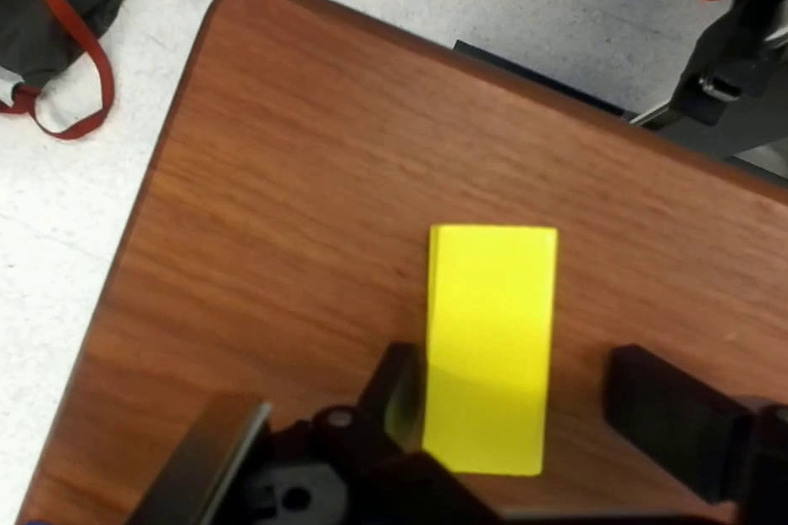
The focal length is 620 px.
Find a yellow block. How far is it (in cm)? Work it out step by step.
Position in the image: (492, 260)
Opposite edges: (482, 472), (494, 226)
Size in the image = sqrt((494 - 482)^2 + (472 - 226)^2) = 246 px
Real size ≈ 5.9 cm
Depth = focal length * real size / size in the image = 620 * 5.9 / 246 = 14.9 cm
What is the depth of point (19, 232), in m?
0.946
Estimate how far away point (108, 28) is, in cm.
91.2
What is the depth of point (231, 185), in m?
0.161
